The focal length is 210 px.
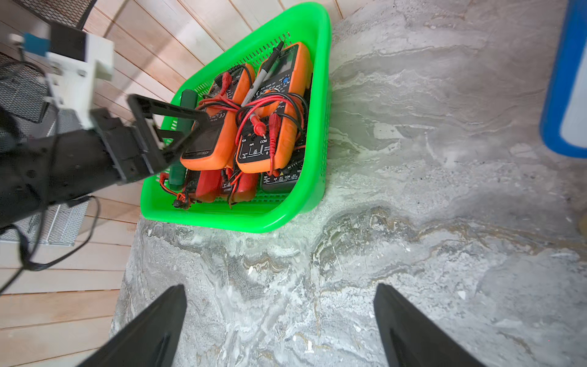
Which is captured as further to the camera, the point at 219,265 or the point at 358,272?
the point at 219,265

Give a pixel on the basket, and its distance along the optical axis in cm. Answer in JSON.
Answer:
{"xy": [222, 220], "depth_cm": 22.5}

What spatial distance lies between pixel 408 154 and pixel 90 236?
77.5cm

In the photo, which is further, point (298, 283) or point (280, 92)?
point (298, 283)

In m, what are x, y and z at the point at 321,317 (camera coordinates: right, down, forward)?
(0.044, 0.143, 0.230)

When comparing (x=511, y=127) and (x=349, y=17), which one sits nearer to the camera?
(x=511, y=127)

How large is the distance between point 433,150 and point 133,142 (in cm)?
29.5

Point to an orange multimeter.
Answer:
(215, 127)

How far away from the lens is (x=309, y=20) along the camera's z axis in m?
0.249

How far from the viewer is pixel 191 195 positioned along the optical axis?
0.343 metres

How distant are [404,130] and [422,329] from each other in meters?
0.214

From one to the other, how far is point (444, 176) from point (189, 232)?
0.446 metres

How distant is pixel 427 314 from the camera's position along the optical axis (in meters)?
0.178

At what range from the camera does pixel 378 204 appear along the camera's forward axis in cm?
22.8

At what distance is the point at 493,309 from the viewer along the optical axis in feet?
0.516

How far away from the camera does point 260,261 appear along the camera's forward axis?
303mm

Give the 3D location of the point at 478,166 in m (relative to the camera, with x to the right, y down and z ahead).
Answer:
(0.179, -0.012, 0.186)

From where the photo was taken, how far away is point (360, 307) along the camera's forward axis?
0.689 ft

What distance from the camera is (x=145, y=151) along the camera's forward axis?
0.188m
